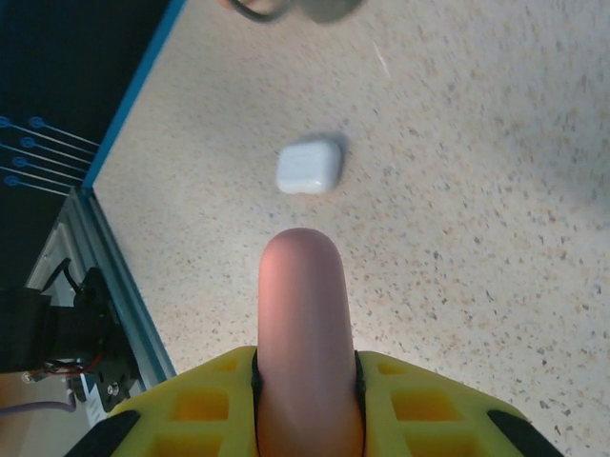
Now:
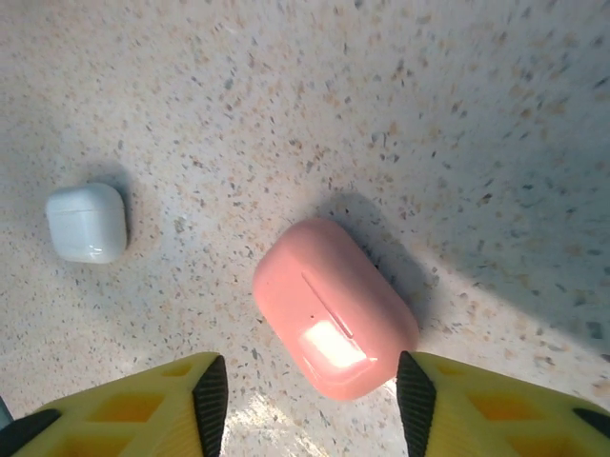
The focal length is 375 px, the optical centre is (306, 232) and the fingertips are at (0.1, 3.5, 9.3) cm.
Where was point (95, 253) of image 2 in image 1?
[318, 182]
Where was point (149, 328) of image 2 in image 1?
[337, 244]
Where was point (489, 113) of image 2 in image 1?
out of view
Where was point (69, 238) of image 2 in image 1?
[296, 172]
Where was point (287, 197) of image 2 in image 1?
[486, 152]
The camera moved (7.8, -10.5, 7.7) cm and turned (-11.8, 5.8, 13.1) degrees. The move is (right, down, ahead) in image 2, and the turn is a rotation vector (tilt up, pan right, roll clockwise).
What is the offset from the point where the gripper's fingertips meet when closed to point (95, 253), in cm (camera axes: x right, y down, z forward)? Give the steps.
In image 1: (318, 182)
Lens distortion: small
Without the rotation = (318, 182) rotated by (11.8, -5.8, -13.1) degrees = (258, 103)
Shift in x = 258 - 95 = 163 px
Pixels from centre = 258 - 306 = -48 px
Depth = (focal length * move right - pixels from centre * move ahead) / shift = (375 * 7.8 - (-48) * 7.7) / 163 = (2925 - (-369.6)) / 163 = 3294.6 / 163 = 20.2 cm
Right of the camera = (x - centre x) * depth / focal length = (95 - 306) * 20.2 / 375 = -11.4 cm
Down from the camera = (y - centre y) * depth / focal length = (253 - 232) * 20.2 / 375 = 1.1 cm
Offset = (right, down, depth) - fingertips = (-11.4, 1.1, 20.2) - (0.1, 3.5, 9.3) = (-11.5, -2.4, 10.9) cm
Between the fingers? no
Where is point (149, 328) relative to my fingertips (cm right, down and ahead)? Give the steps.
In image 1: (337, 244)
Lens distortion: small
Without the rotation = (337, 244) rotated by (11.8, -5.8, -13.1) degrees = (292, 164)
Shift in y = 164 - 328 = -164 px
Pixels from centre = 164 - 232 = -68 px
Depth = (focal length * move down - pixels from centre * move ahead) / shift = (375 * (-10.5) - (-68) * 7.7) / (-164) = (-3937.5 - (-523.6)) / (-164) = -3413.9 / (-164) = 20.8 cm
Right of the camera ≈ -8.9 cm
Down from the camera ≈ 5.4 cm
Offset = (right, down, depth) - fingertips = (-8.9, 5.4, 20.8) - (0.1, 3.5, 9.3) = (-9.0, 1.9, 11.5) cm
Between the fingers? no
